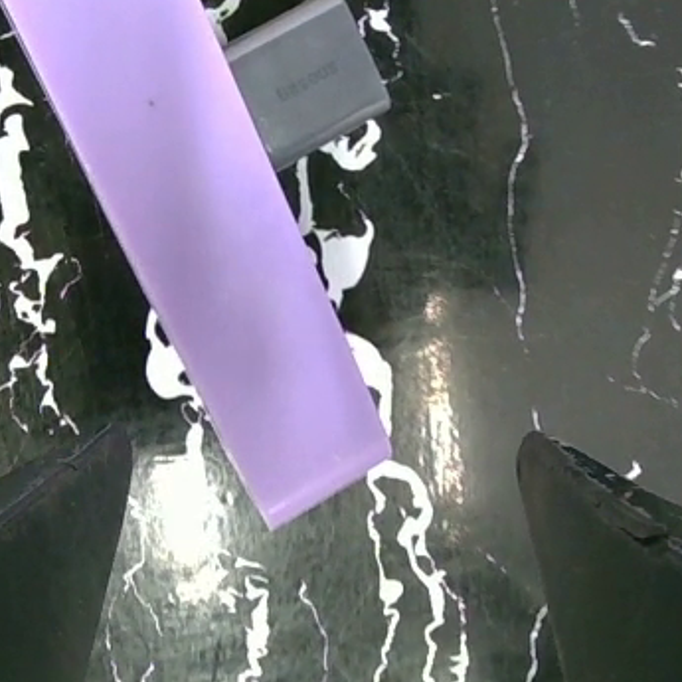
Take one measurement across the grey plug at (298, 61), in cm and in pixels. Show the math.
True size ≈ 2.7 cm
Opposite edges: (277, 18), (335, 135)
Size in pixels = √((335 − 277)² + (135 − 18)²) = 131 px
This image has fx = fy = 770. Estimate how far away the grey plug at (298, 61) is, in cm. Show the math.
Depth = focal length × true size / size in pixels = 770 × 2.7 / 131 = 15.9 cm
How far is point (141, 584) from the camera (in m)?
0.202
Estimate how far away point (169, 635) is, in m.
0.207
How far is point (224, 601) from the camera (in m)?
0.210
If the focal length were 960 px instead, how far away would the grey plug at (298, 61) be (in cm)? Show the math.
Depth = focal length × true size / size in pixels = 960 × 2.7 / 131 = 19.8 cm
